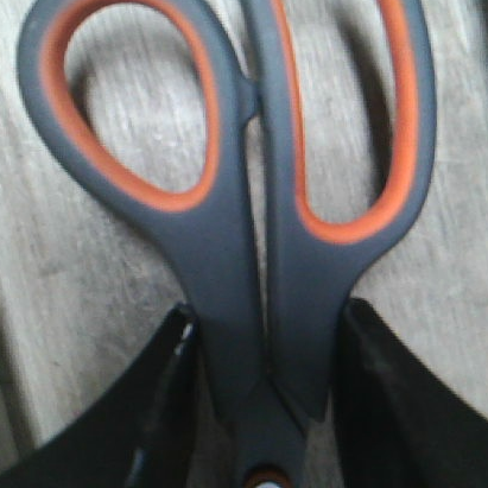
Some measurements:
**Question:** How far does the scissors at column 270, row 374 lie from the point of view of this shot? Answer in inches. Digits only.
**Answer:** 4.3

